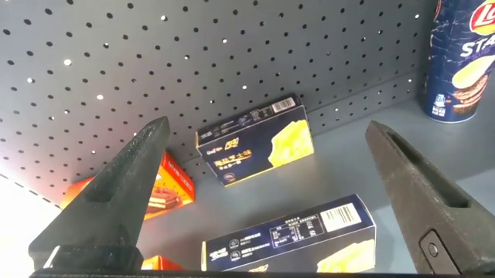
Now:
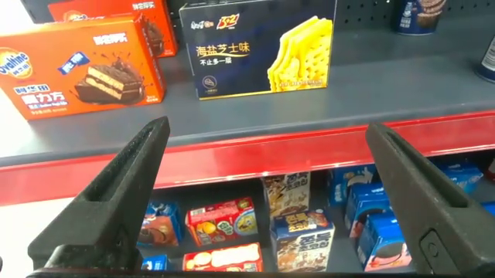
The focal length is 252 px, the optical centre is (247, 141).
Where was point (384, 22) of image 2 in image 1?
[408, 96]
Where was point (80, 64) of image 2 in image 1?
out of view
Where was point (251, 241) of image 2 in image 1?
out of view
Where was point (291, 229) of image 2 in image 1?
out of view
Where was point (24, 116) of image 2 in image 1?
out of view
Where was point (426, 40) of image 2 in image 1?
[468, 127]
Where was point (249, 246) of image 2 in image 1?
out of view
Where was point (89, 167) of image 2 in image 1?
out of view
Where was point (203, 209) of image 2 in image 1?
out of view
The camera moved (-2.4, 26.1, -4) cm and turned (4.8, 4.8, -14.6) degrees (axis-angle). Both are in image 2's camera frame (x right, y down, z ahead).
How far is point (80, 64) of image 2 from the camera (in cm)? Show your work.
Same point in image 1: out of view, so can't triangulate
Depth ≈ 27.8 cm
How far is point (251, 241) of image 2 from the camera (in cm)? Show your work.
Same point in image 1: out of view, so can't triangulate
Depth ≈ 61.7 cm
